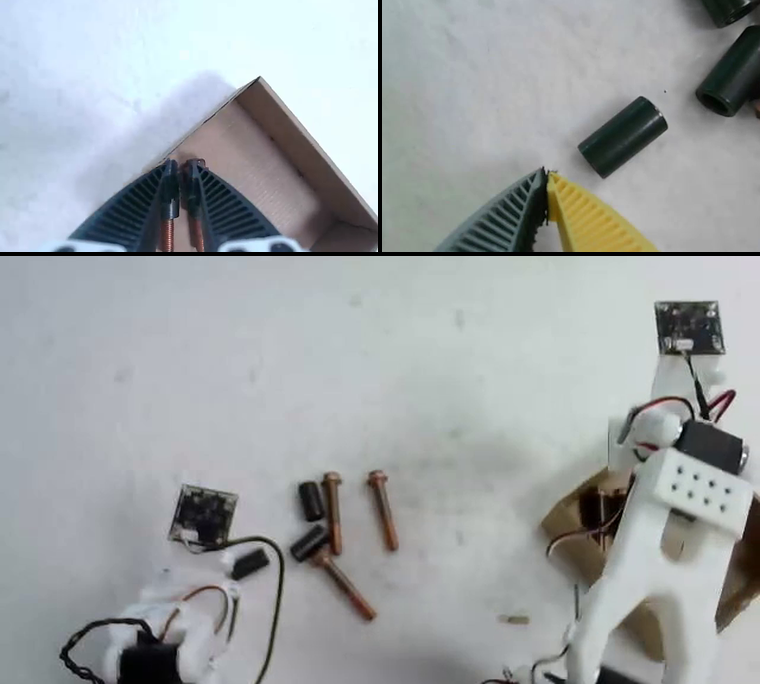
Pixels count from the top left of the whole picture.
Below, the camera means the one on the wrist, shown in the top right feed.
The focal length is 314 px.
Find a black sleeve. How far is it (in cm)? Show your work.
Position in the image: (623, 137)
Opposite edges: (589, 163), (658, 109)
Size in pixels = √((658 - 589)² + (163 - 109)²) = 88 px
True size ≈ 3.8 cm
Distance = focal length × true size / size in pixels = 314 × 3.8 / 88 = 13.6 cm
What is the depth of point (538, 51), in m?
0.16
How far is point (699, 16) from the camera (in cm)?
15.9
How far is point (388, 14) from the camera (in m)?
0.17
